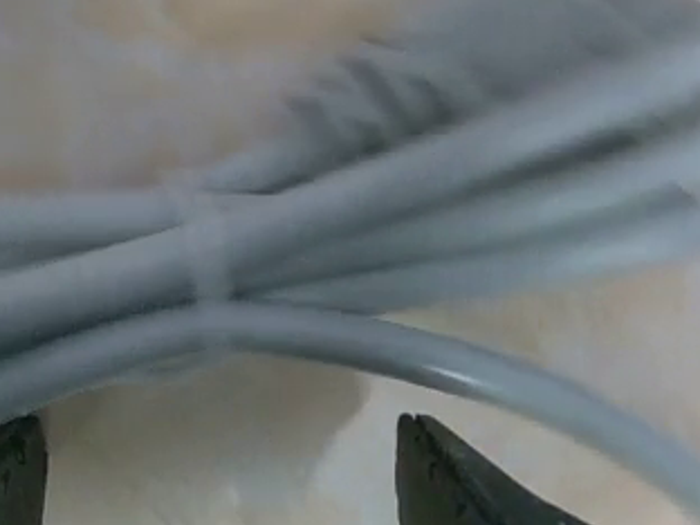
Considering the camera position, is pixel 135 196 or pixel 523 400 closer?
pixel 135 196

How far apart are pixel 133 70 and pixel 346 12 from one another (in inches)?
1.33

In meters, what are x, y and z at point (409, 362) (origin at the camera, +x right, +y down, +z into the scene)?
(0.009, 0.016, 0.158)

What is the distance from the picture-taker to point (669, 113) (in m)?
0.17

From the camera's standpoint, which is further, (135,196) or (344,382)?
(344,382)

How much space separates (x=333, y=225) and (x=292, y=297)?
1.3 centimetres

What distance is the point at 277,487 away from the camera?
16.4 cm

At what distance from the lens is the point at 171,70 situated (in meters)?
0.14

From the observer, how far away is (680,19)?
0.17 metres

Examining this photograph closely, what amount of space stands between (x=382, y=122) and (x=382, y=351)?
0.04 meters

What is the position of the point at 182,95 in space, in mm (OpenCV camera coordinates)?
(-25, -25, 144)

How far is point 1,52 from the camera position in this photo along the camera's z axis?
0.439 feet

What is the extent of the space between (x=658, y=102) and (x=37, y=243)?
10.1cm

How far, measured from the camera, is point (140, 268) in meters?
0.14

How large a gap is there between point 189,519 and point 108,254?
4.9 centimetres

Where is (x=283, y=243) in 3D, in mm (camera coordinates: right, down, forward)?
(-11, -3, 148)

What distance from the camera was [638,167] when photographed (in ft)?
0.55

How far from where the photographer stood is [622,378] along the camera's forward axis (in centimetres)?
18.2

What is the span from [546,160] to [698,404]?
61mm

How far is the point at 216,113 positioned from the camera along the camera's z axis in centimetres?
14.6
